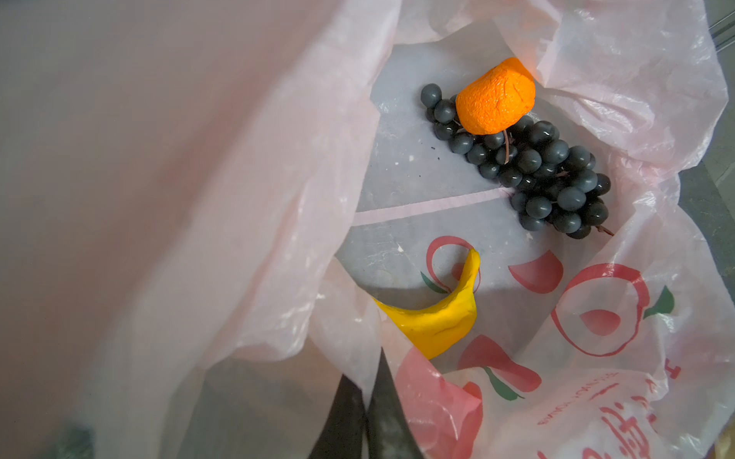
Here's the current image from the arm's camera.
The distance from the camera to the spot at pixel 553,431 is 12.1 cm.
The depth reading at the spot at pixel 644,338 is 15.5 cm.
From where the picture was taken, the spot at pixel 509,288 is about 21.1 cm away.
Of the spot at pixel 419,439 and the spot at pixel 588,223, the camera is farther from the spot at pixel 588,223.
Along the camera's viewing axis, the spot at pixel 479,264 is 19.8 cm out.
